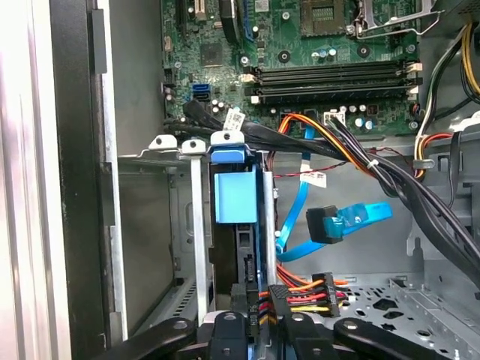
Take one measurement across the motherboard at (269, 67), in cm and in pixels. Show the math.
Real size ≈ 23.9 cm
Endpoints: (163, 67), (420, 67)
Size in pixels = 420 - 163 = 257 px
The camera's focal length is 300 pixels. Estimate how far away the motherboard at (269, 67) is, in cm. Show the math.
Depth = focal length * real size / size in pixels = 300 * 23.9 / 257 = 27.9 cm
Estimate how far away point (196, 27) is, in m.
0.288
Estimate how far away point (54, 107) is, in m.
0.143
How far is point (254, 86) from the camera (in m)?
0.284
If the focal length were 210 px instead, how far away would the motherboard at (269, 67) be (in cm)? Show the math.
Depth = focal length * real size / size in pixels = 210 * 23.9 / 257 = 19.5 cm
